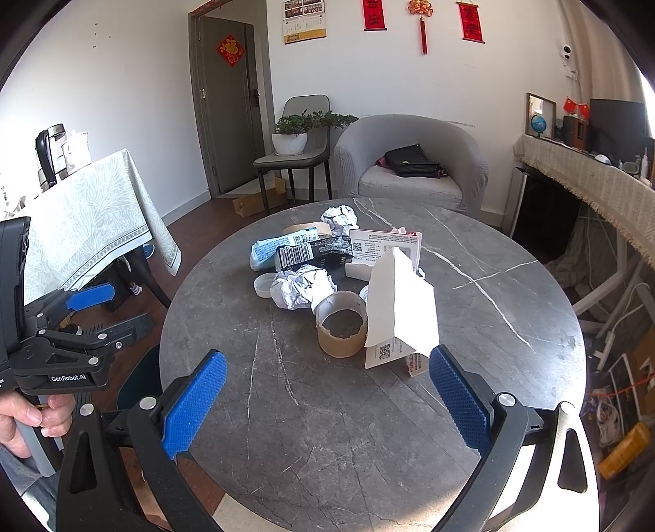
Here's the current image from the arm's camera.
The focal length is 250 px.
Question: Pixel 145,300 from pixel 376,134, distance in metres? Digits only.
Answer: 1.550

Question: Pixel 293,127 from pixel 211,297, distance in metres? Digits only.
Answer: 1.260

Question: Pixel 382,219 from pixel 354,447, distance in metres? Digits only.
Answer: 0.324

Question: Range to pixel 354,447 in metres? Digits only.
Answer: 0.129

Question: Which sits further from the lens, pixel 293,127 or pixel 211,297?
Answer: pixel 293,127

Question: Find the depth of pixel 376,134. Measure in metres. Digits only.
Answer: 1.254

